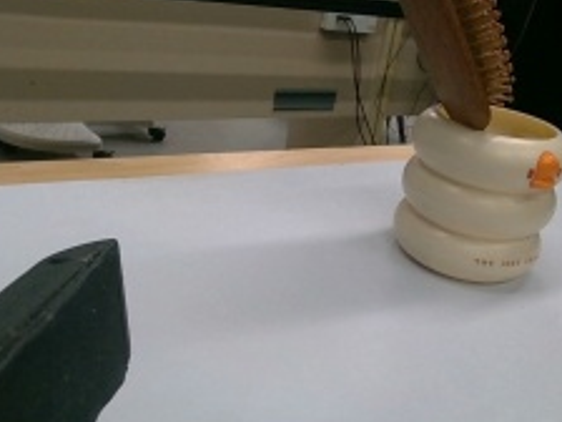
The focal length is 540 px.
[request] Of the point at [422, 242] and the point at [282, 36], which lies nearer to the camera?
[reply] Pretty sure it's the point at [422, 242].
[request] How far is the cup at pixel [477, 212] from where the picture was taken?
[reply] I'd say 0.323 m.
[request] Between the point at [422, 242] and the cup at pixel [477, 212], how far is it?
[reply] Around 0.044 m, point to point.
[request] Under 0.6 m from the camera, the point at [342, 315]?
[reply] Yes.
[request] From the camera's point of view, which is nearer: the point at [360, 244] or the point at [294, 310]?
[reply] The point at [294, 310] is closer to the camera.
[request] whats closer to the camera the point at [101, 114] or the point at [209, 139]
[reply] It looks like the point at [101, 114] is nearer.
